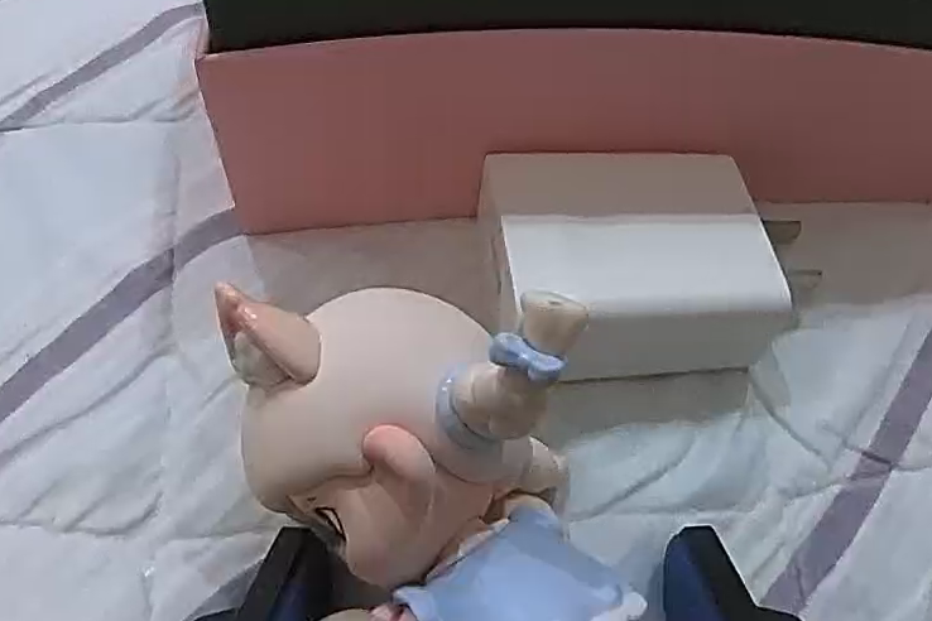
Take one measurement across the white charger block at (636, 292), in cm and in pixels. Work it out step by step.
True span ≈ 4.1 cm
Edges: (631, 154), (640, 376)
Apparent span = √((640 − 631)² + (376 − 154)²) = 222 px
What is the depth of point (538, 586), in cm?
9.4
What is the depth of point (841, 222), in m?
0.161
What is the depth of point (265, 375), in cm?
9.6
